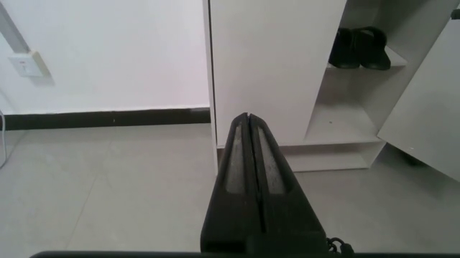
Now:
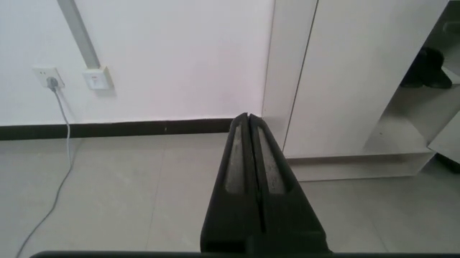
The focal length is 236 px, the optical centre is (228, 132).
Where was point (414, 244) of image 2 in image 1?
[358, 240]
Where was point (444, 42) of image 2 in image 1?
[390, 22]
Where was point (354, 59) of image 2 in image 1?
[268, 32]
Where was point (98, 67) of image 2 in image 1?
[27, 51]
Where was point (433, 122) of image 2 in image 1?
[382, 108]
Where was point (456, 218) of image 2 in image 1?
[407, 212]
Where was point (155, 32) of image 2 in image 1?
[82, 14]
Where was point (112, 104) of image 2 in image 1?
[50, 93]
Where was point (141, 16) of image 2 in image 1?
out of view
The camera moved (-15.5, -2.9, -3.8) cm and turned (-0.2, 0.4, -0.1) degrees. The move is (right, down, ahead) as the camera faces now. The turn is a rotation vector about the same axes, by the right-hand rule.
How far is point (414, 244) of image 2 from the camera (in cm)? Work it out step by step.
Match in image 1: (358, 240)
Lens distortion: small
Without the rotation = (358, 240) rotated by (0.2, -0.4, 0.1) degrees = (355, 239)
Parallax in x = 355 - 414 = -59 px
Pixels from centre = 355 - 228 = 127 px
Depth = (focal length * move right - pixels from centre * move ahead) / parallax = (236 * (-15.5) - 127 * (-3.8)) / (-59) = (-3658 - (-482.6)) / (-59) = -3175.4 / (-59) = 53.8 cm
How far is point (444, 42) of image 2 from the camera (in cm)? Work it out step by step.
Match in image 1: (390, 22)
Lens distortion: small
Without the rotation = (390, 22) rotated by (0.2, -0.4, 0.1) degrees = (388, 22)
Parallax in x = 388 - 444 = -56 px
Pixels from centre = 388 - 228 = 160 px
Depth = (focal length * move right - pixels from centre * move ahead) / parallax = (236 * (-15.5) - 160 * (-3.8)) / (-56) = (-3658 - (-608)) / (-56) = -3050 / (-56) = 54.5 cm
